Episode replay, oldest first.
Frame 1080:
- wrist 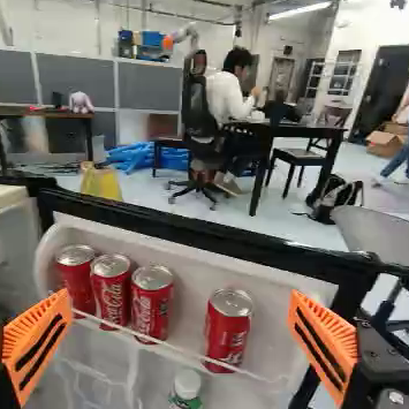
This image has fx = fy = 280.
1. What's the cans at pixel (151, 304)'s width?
around 0.052 m
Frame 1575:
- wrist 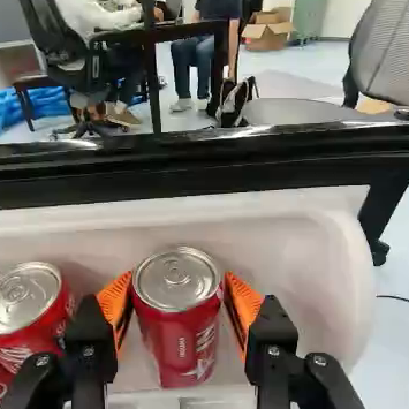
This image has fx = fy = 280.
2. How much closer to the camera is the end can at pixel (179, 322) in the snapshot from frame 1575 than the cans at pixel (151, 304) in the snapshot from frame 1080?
0.193 m
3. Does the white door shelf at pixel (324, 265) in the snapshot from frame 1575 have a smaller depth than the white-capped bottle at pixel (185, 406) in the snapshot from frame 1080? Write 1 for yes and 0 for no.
1
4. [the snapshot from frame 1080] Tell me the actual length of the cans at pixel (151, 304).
around 0.096 m
